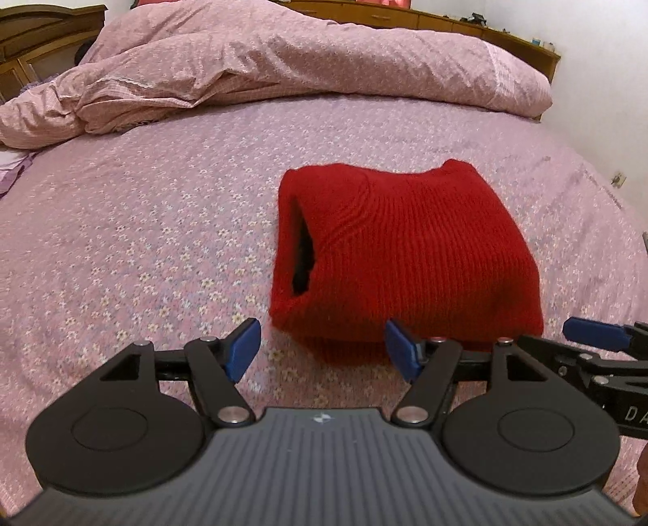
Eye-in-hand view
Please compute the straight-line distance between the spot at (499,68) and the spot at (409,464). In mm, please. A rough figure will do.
1023
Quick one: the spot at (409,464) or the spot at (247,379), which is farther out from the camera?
spot at (247,379)
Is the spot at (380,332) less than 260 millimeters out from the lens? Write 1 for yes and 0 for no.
1
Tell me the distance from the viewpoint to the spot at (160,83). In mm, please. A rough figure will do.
521
